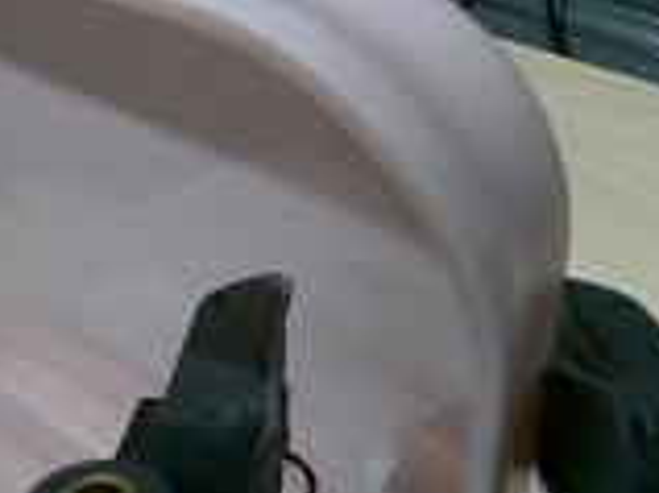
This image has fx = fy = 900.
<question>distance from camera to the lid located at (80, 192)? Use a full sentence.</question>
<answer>From the lens, the lid located at (80, 192) is about 17.8 cm away.</answer>
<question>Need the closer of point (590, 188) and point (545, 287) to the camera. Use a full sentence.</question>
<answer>From the camera's viewpoint, the closer of point (590, 188) and point (545, 287) is point (545, 287).</answer>
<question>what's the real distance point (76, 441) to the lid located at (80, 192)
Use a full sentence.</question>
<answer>The distance from point (76, 441) to the lid located at (80, 192) is 7.4 cm.</answer>
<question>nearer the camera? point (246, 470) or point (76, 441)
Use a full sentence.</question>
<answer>Comparing point (246, 470) with point (76, 441), the nearer to the camera is point (246, 470).</answer>
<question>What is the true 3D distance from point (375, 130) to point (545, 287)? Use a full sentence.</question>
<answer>Point (545, 287) lies at a distance from point (375, 130) of about 2.5 cm.</answer>
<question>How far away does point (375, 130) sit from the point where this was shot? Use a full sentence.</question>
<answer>In this image, the depth of point (375, 130) is roughly 7.2 cm.</answer>
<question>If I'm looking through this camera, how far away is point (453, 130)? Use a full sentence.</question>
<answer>Looking through the camera, point (453, 130) is about 7.6 cm away.</answer>
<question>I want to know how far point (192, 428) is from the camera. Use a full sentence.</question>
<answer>Measured from the camera, point (192, 428) is 7.3 cm away.</answer>
